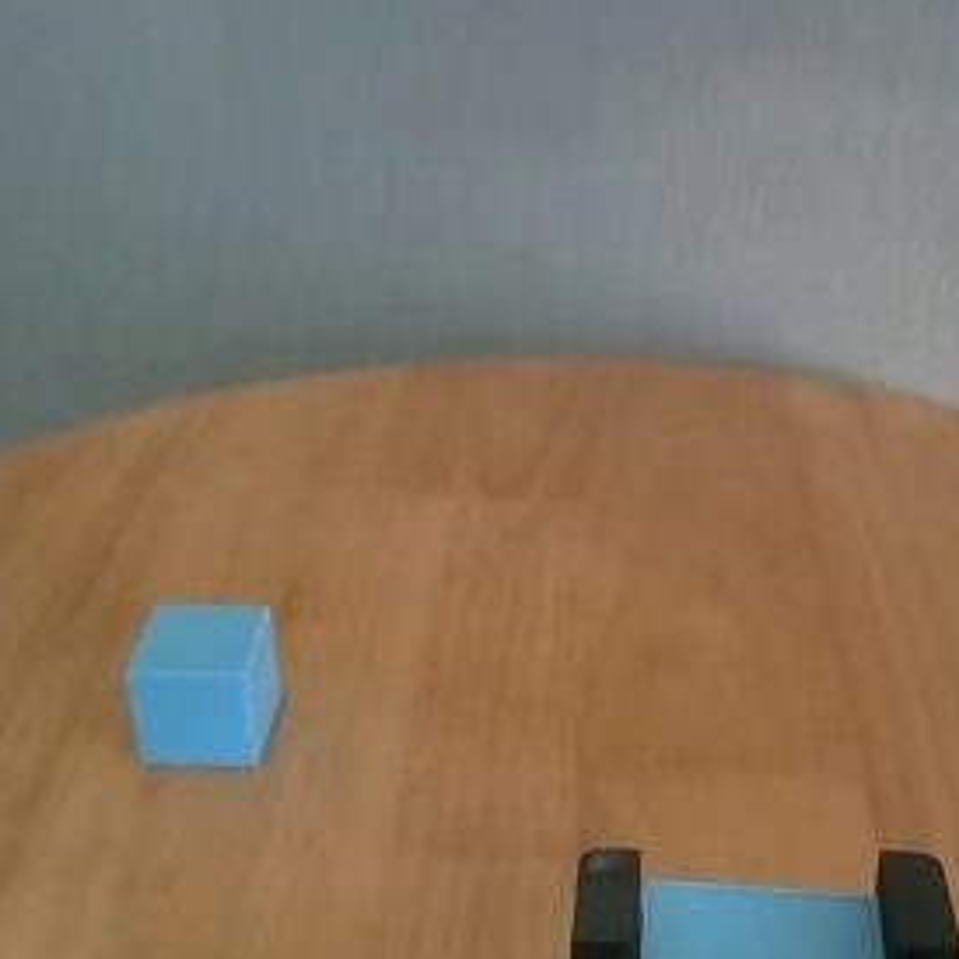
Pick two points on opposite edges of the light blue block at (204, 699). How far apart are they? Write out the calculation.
Real size ≈ 4.3 cm
Edges: (204, 603), (204, 768)
Apparent size = 768 − 603 = 165 px
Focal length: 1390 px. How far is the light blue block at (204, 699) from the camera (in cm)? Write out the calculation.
Depth = focal length × real size ÷ apparent size = 1390 × 4.3 ÷ 165 = 36.2 cm
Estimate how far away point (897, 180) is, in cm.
52.5
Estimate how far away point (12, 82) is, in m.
0.71
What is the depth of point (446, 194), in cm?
62.5
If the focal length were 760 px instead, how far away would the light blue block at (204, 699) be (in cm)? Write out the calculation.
Depth = focal length × real size ÷ apparent size = 760 × 4.3 ÷ 165 = 19.8 cm
